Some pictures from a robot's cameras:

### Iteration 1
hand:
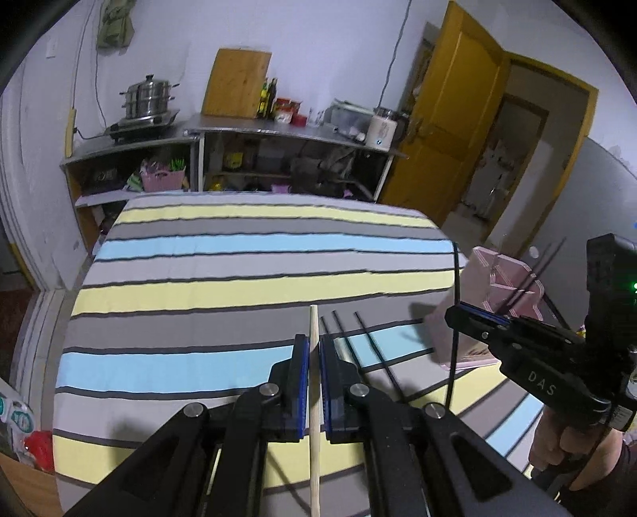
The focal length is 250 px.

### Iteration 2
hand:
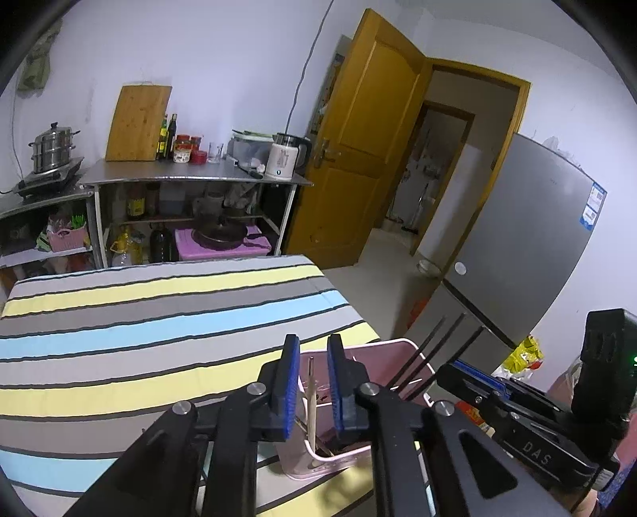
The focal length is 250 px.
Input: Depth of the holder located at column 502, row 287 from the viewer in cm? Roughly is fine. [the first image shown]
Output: The distance between the lens and the holder located at column 502, row 287 is 25 cm.
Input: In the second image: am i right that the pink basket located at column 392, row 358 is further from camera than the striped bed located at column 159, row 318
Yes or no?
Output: No.
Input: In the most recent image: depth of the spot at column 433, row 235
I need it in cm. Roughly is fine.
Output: The estimated depth of the spot at column 433, row 235 from the camera is 274 cm.
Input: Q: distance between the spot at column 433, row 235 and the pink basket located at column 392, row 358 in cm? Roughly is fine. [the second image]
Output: From the spot at column 433, row 235 to the pink basket located at column 392, row 358 it is 289 cm.
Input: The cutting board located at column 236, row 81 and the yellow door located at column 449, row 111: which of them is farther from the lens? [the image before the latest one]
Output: Of the two, the cutting board located at column 236, row 81 and the yellow door located at column 449, row 111, the farther is the yellow door.
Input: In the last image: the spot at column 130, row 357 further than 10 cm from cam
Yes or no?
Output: Yes.
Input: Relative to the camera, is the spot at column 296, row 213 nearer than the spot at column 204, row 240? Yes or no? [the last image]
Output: No.
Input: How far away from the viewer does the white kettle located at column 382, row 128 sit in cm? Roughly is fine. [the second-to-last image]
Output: In camera coordinates, the white kettle located at column 382, row 128 has a depth of 108 cm.
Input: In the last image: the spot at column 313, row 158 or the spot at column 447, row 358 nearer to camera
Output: Looking at the spot at column 313, row 158 and the spot at column 447, row 358, what sits nearer the lens is the spot at column 447, row 358.
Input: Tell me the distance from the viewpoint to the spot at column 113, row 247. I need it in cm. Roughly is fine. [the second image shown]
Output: The estimated depth of the spot at column 113, row 247 from the camera is 98 cm.
